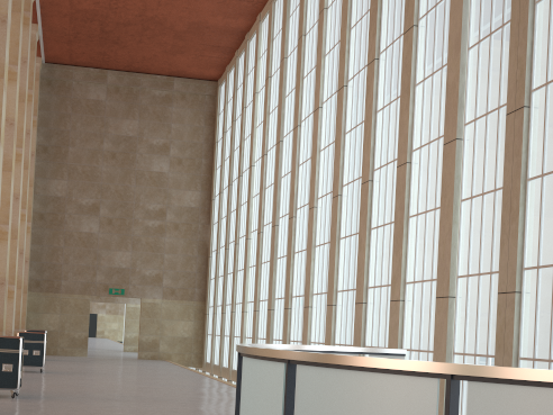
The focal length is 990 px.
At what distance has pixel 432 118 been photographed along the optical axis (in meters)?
24.3

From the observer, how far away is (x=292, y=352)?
920 centimetres

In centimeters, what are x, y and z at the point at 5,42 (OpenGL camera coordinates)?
(-876, 528, -3315)

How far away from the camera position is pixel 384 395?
787 centimetres

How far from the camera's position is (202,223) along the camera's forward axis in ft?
202

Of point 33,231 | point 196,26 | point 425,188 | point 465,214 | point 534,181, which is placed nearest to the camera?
point 534,181

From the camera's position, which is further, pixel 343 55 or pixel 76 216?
pixel 76 216

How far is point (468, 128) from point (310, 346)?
25.7 feet

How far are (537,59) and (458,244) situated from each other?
15.6 ft

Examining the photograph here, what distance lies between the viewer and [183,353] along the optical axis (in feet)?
198

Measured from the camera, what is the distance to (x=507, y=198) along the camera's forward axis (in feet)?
63.2

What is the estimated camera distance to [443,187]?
895 inches

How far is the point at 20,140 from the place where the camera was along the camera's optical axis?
45.8 meters

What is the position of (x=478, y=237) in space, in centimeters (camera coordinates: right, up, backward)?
(424, -64, -2085)

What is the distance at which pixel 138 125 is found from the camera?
61524 mm

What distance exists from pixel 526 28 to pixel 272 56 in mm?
27119

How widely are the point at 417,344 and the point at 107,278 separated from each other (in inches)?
1523

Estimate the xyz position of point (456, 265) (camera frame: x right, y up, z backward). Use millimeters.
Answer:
(3984, -1289, -21869)

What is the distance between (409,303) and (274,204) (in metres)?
17.8

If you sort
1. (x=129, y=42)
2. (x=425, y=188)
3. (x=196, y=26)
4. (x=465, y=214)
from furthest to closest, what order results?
(x=129, y=42) → (x=196, y=26) → (x=425, y=188) → (x=465, y=214)

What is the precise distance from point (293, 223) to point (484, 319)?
18.5 m

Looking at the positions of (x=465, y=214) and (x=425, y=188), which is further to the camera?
(x=425, y=188)

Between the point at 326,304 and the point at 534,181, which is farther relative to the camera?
the point at 326,304
